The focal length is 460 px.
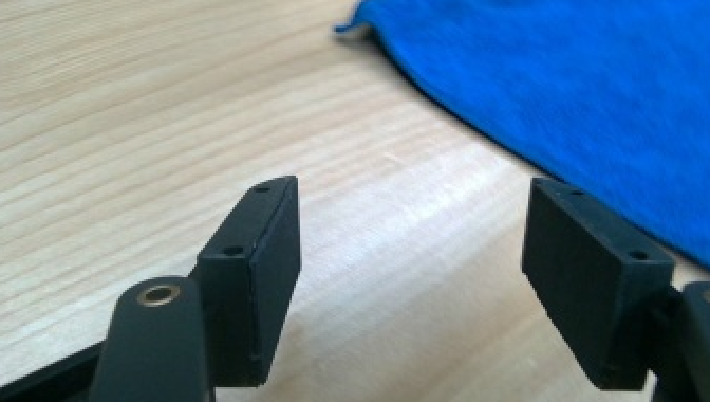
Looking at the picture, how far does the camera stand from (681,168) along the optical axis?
16.2cm

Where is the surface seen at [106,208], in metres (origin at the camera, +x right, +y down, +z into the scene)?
(-0.070, 0.002, 0.131)

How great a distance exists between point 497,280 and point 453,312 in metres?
0.017

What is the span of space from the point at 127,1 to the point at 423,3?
0.125 metres

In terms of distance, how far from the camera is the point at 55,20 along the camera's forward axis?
177 millimetres

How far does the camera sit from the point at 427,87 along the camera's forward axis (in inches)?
6.64

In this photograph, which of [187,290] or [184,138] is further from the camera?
[184,138]

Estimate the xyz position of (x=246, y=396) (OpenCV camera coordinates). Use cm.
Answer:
(-2.5, 4.5, 10.8)

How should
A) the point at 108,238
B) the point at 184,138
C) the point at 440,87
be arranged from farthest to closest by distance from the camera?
the point at 440,87
the point at 184,138
the point at 108,238

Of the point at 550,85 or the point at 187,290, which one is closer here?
the point at 187,290

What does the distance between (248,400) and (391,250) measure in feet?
0.176

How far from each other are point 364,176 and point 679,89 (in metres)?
0.150

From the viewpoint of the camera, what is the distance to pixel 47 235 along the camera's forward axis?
4.91 inches

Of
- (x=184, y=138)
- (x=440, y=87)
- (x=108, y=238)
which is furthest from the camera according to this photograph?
(x=440, y=87)

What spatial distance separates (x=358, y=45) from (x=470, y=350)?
12.6 cm

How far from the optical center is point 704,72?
0.202 metres

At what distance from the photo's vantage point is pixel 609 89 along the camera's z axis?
0.185 metres

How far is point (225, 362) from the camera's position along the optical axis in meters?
0.075

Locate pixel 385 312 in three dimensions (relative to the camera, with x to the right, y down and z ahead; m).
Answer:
(0.008, 0.029, 0.121)

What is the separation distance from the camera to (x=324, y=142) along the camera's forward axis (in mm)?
153

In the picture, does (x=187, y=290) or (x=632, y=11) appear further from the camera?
(x=632, y=11)

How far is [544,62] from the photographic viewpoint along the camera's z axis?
0.189m
